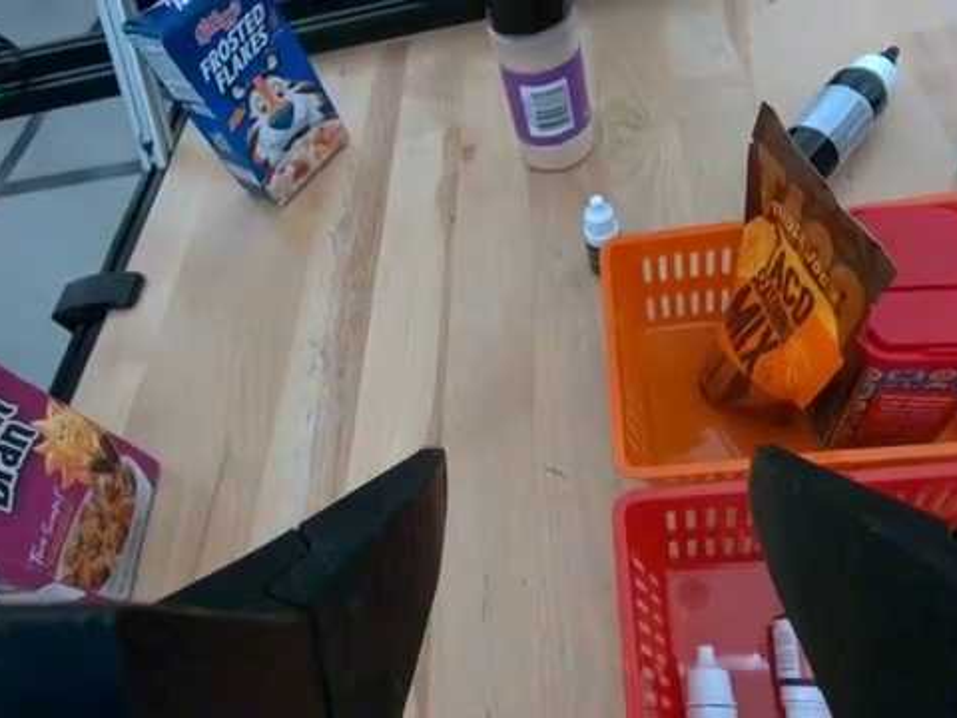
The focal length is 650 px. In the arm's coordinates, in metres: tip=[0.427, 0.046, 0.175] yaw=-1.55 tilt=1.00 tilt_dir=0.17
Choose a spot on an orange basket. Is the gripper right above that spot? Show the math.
Orange basket: at (686, 441)
Spot straight below the gripper: (660, 649)
Offset right in the picture ≈ 0.020 m
Offset up in the picture ≈ 0.092 m
Picture right, in the arm's axes = (cos(yaw), sin(yaw)) = (cos(-1.55), sin(-1.55)) = (0.021, -1.000)
Picture up, in the arm's axes = (-sin(yaw), cos(yaw)) = (1.000, 0.021)
Move = offset right × picture right + offset up × picture up = 0.020 × (0.021, -1.000) + 0.092 × (1.000, 0.021) = (0.092, -0.018) m
Target = tip + move = (0.427, 0.046) + (0.092, -0.018) = (0.519, 0.028) m
Length of the move = √(0.092² + (-0.018)²) = 0.094 m
Lined up (within 0.02 m)? 0.094 ≥ 0.02, so no
